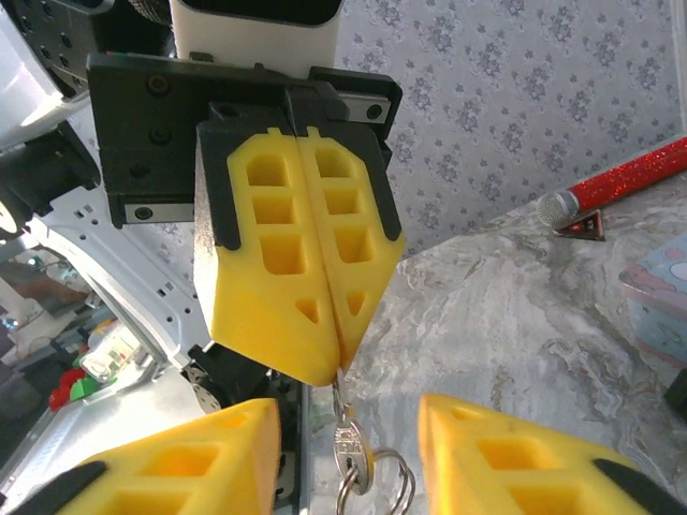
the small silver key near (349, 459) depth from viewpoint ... 4 inches.
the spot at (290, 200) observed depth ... 4 inches.
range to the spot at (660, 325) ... 13 inches.
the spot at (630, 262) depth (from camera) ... 18 inches.
